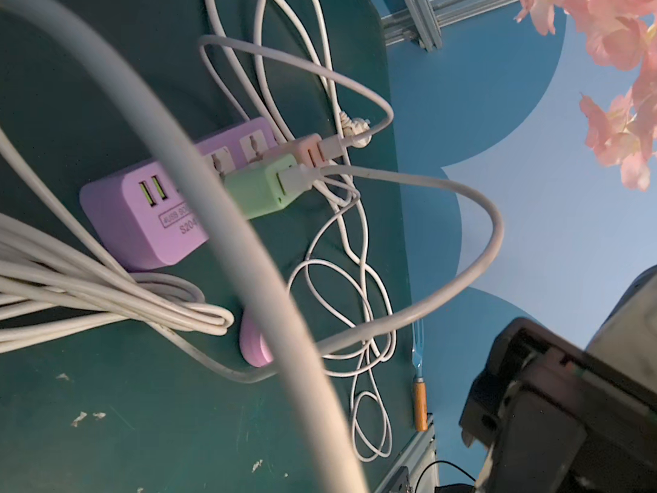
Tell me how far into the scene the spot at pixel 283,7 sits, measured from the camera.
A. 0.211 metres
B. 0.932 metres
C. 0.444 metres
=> C
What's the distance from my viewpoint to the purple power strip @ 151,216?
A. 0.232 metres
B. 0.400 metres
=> A
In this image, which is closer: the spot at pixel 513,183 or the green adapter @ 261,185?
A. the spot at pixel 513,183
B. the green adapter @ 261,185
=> B
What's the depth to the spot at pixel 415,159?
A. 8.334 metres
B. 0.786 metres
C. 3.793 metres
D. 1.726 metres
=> B
